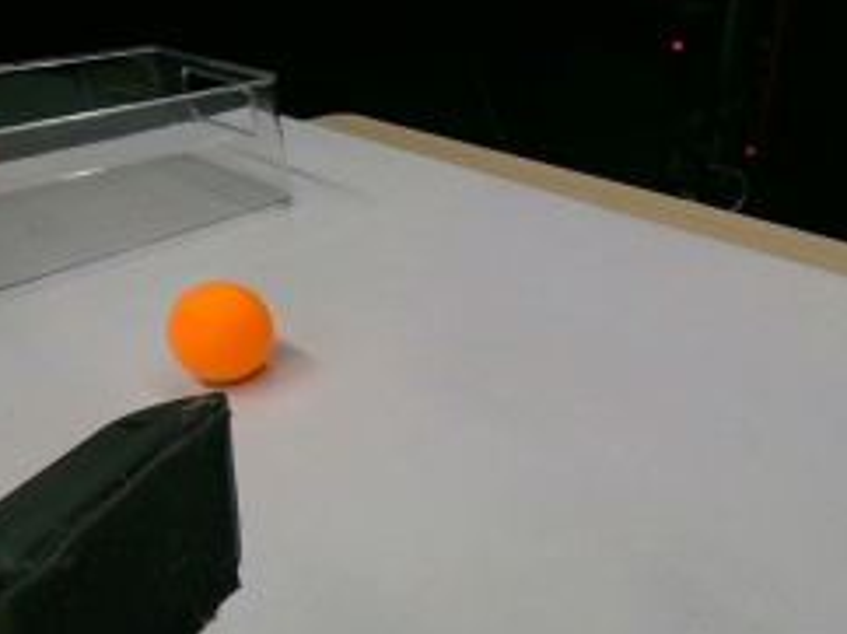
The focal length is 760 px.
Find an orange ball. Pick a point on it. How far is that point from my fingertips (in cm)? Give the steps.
Where the fingertips would meet: pixel (591, 404), depth ≈ 11.2 cm
Orange ball: pixel (218, 324), depth ≈ 29.2 cm
Forward = object depth − fingertip depth = 29.2 − 11.2 = 18.0 cm
Right of the fingertips ≈ -12.9 cm
Down from the fingertips ≈ -2.0 cm
Total distance = √(forward² + right² + down²) = √(18.0² + (-12.9)² + (-2.0)²) = 22.2 cm
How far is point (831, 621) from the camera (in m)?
0.216
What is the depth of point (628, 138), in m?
1.716
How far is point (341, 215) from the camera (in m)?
0.474
